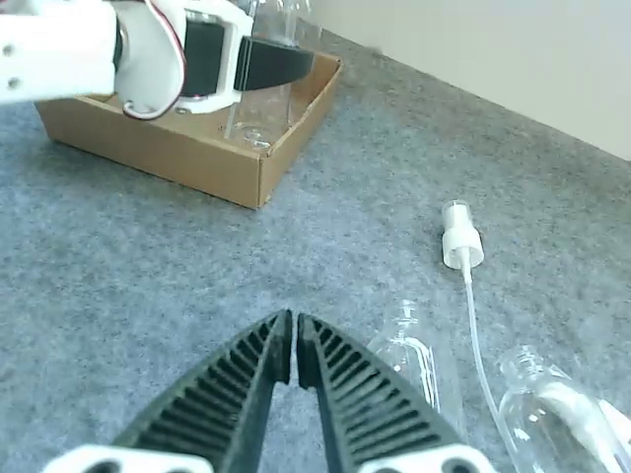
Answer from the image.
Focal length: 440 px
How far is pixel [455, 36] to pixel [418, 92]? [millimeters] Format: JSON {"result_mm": 61}
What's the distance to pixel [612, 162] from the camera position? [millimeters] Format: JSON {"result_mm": 382}
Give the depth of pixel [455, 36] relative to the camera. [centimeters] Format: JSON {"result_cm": 41.4}
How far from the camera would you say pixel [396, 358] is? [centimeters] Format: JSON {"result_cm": 22.1}
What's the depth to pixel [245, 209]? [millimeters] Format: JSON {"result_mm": 276}
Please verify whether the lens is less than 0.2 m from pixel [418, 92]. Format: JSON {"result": false}
